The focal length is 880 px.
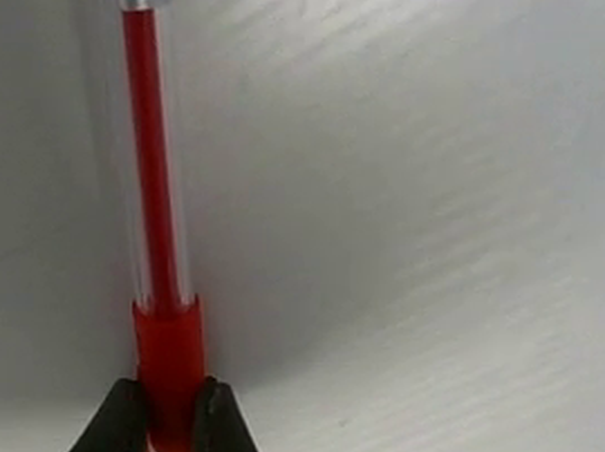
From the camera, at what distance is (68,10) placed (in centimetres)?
11.5

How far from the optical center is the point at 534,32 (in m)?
0.130

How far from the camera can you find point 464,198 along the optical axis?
14.2cm

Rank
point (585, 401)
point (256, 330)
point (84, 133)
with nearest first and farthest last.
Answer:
point (84, 133) → point (256, 330) → point (585, 401)

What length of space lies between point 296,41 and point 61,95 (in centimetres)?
3.3

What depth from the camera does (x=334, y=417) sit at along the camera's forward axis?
0.160m

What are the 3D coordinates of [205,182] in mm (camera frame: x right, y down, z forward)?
(-15, -6, 131)

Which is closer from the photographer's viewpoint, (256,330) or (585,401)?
(256,330)

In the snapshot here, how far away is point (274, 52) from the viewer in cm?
12.4

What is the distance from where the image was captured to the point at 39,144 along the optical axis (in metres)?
0.123

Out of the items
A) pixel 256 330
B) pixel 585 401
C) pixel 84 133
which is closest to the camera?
pixel 84 133

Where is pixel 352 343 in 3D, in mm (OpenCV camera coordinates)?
(8, 20, 152)

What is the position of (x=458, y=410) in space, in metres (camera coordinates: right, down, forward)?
(0.029, 0.035, 0.165)

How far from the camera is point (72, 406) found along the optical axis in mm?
147

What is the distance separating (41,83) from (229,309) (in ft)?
0.156

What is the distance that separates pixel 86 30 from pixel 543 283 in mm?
86

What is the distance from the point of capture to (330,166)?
0.134m

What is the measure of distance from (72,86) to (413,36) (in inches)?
1.88

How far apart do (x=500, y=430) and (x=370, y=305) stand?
43mm

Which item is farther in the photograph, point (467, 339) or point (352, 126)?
point (467, 339)

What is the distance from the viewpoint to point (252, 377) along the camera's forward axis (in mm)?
151

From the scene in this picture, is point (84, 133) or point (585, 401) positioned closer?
point (84, 133)
